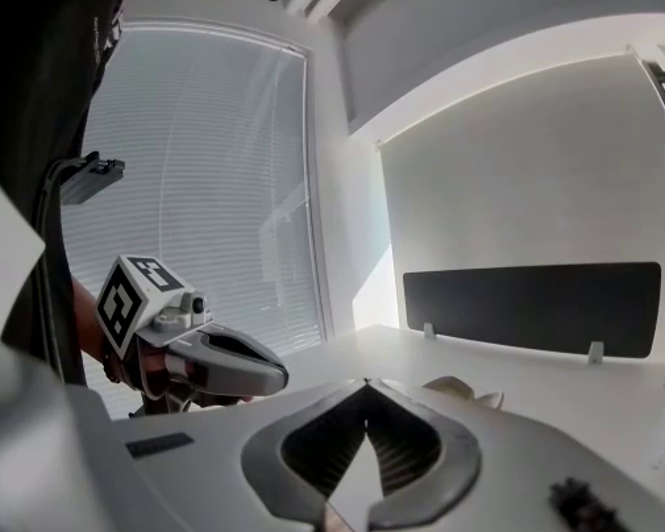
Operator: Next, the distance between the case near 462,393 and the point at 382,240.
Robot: around 32.4 in
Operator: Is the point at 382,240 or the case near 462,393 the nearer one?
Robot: the case near 462,393
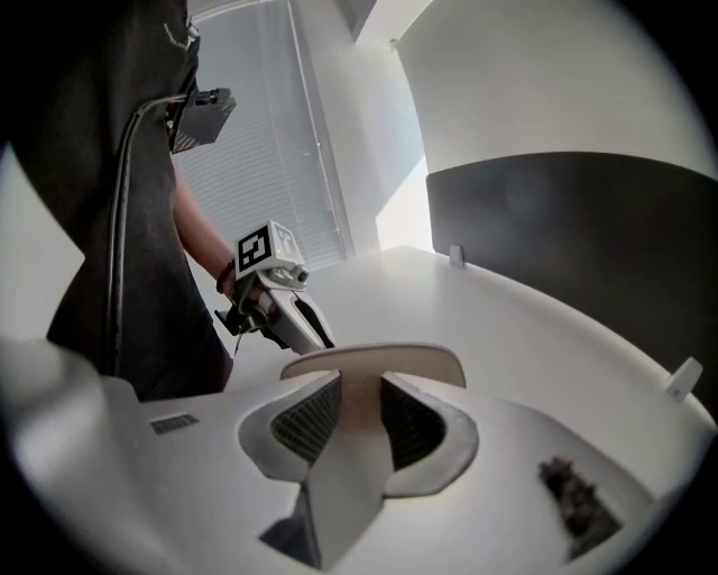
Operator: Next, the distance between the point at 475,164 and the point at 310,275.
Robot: around 23.5 in
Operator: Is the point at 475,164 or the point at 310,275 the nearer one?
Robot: the point at 475,164
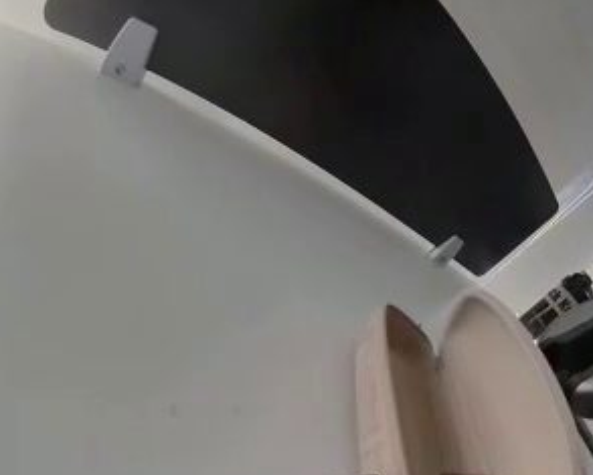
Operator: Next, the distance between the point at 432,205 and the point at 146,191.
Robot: around 15.4 in
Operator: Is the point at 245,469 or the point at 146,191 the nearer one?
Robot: the point at 245,469
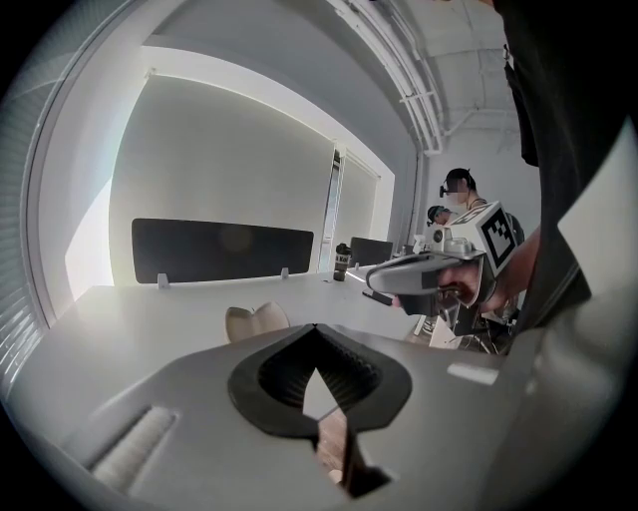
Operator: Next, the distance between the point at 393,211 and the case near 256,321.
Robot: around 75.4 in
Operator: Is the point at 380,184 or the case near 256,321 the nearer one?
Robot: the case near 256,321
